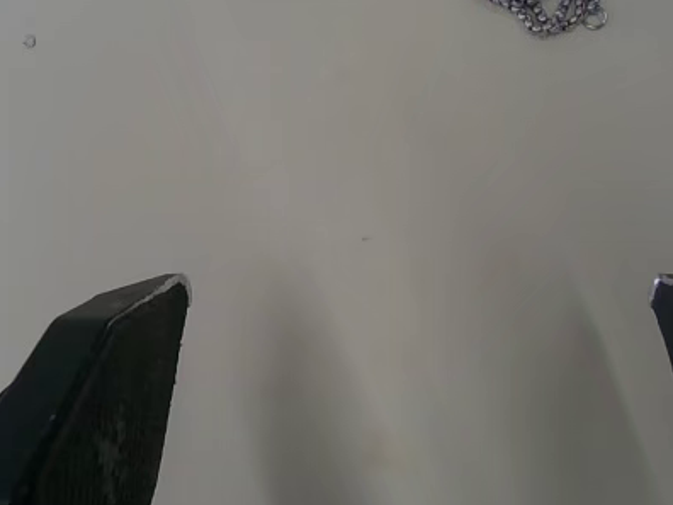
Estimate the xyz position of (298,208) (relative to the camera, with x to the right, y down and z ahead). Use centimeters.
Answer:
(-0.8, -1.0, 14.4)

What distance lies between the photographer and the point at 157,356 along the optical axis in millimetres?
89

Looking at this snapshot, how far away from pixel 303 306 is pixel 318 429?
0.024 m

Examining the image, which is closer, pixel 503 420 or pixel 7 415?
pixel 7 415

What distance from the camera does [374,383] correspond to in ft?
0.427

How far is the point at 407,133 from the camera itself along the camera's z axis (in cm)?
14.3

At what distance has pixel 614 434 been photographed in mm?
115

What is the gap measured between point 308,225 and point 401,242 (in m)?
0.021

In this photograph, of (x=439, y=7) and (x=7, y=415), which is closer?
(x=7, y=415)

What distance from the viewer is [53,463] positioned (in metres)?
0.061

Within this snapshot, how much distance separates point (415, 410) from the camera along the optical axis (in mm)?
127

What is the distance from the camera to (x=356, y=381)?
0.131m

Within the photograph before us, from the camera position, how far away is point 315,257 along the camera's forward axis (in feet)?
0.459

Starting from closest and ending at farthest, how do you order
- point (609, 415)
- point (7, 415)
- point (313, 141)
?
point (7, 415) → point (609, 415) → point (313, 141)

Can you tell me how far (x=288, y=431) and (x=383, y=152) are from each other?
0.199 feet

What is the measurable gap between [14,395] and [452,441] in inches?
3.18

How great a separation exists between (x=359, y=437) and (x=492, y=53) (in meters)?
0.085

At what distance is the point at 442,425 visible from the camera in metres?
0.124

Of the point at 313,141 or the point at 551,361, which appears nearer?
the point at 551,361

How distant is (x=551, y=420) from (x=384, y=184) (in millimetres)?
57

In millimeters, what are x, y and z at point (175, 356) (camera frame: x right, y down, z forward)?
(-23, 15, 98)

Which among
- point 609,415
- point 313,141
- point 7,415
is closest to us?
point 7,415

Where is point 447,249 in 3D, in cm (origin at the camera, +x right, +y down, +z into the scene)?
(2.2, -0.1, 13.3)
